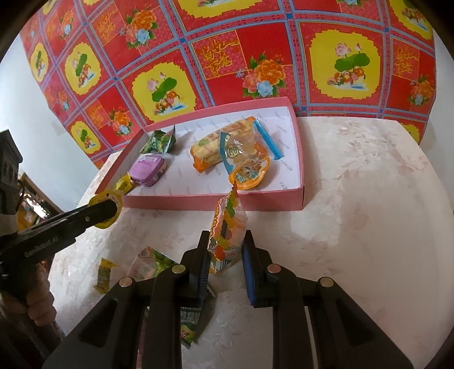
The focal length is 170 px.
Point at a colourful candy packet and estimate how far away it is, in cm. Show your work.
Pixel: (227, 224)
Edge pixels: (211, 225), (245, 233)
Size in pixels = sqrt((245 - 211)**2 + (233 - 225)**2) = 35 px
Actual size ~ 2.1 cm
Distance from the camera = focal length * actual size / size in pixels = 170 * 2.1 / 35 = 10.2 cm
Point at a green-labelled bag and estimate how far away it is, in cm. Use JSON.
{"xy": [190, 320], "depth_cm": 9.5}
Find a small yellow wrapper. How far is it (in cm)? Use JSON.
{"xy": [103, 275], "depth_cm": 13.6}
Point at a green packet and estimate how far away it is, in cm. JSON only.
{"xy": [150, 264], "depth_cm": 12.9}
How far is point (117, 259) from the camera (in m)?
0.166
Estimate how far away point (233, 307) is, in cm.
10.9
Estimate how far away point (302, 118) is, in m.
0.232
